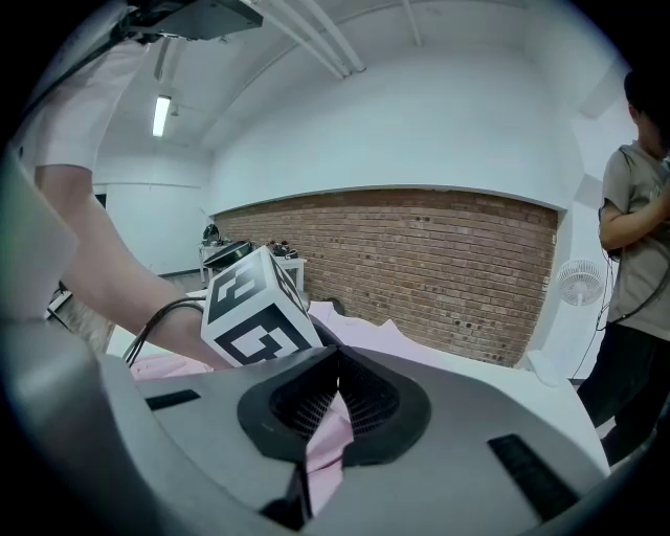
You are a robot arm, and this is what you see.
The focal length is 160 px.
the point at (289, 194)/the point at (282, 222) farther from lens	The point at (282, 222).
the point at (414, 293) depth value	121 cm.
depth to the point at (443, 260)	105 cm.
viewer distance to the point at (287, 162)	154 cm.
nearest pick (the point at (394, 165), the point at (260, 217))	The point at (394, 165).
